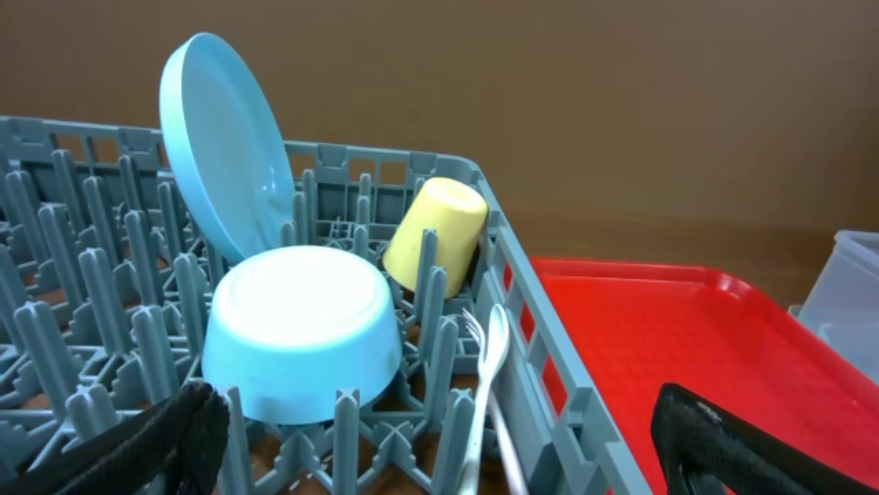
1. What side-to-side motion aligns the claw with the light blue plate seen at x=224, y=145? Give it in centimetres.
17.4 centimetres left.
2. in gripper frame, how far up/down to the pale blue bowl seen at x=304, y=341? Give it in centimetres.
6.6 centimetres down.
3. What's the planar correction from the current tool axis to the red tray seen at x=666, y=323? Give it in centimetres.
21.9 centimetres right, then 18.2 centimetres down.
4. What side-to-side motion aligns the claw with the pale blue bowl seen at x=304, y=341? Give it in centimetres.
6.7 centimetres left.
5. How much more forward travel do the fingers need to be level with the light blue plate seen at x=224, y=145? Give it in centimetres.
Around 28.5 centimetres.
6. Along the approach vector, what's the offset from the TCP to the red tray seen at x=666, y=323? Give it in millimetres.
Around 283 millimetres.
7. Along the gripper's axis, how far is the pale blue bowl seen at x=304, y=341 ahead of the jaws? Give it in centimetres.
Around 10.7 centimetres.
